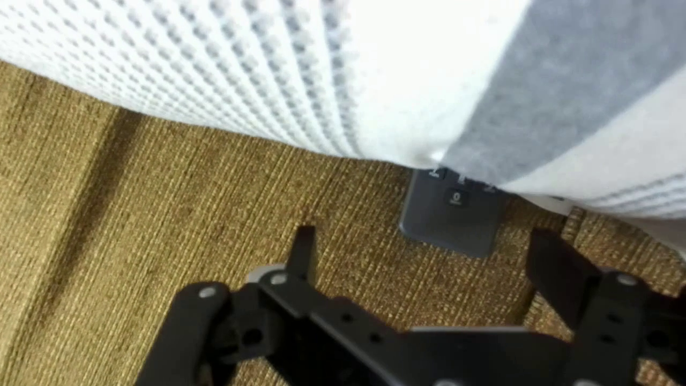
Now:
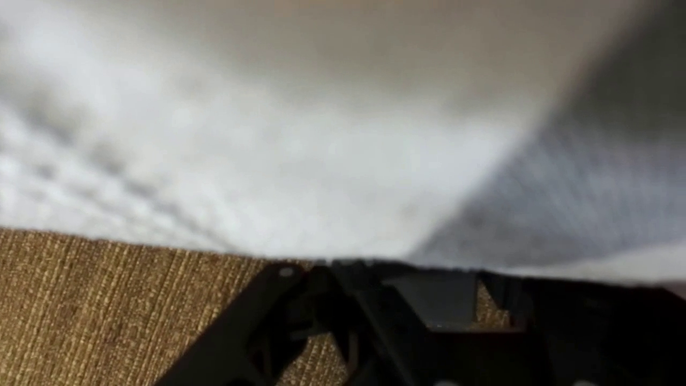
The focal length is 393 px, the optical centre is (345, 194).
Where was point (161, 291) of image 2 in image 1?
[256, 205]
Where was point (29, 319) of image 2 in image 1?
[156, 214]
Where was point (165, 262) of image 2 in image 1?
[261, 182]
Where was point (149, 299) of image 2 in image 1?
[246, 209]
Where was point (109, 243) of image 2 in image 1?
[221, 162]
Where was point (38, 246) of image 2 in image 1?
[168, 159]
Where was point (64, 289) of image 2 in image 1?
[184, 194]
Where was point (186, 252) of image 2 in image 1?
[279, 175]
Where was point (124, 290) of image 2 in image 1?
[228, 200]
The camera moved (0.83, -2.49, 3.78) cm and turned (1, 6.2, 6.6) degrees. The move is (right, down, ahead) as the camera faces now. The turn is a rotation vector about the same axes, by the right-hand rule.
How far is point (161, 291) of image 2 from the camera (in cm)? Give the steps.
Same point in image 1: (256, 205)
Lens distortion: small
Without the rotation = (256, 205) rotated by (-1, -6.2, -6.6) degrees = (212, 225)
Disparity in y = 225 − 291 = -66 px
Pixels from centre = 225 − 194 = 31 px
Depth = (focal length × move down − pixels from centre × move ahead) / disparity = (393 × (-2.49) − 31 × 3.78) / (-66) = (-978.57 − 117.18) / (-66) = -1095.75 / (-66) = 16.6 cm
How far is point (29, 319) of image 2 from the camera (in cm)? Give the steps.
Same point in image 1: (156, 214)
Lens distortion: small
Without the rotation = (156, 214) rotated by (-1, -6.2, -6.6) degrees = (105, 248)
Disparity in x = 105 − 29 = 76 px
Pixels from centre = 105 − 345 = -240 px
Depth = (focal length × move right − pixels from centre × move ahead) / disparity = (393 × 0.83 − (-240) × 3.78) / 76 = (326.19 − (-907.2)) / 76 = 1233.39 / 76 = 16.2 cm
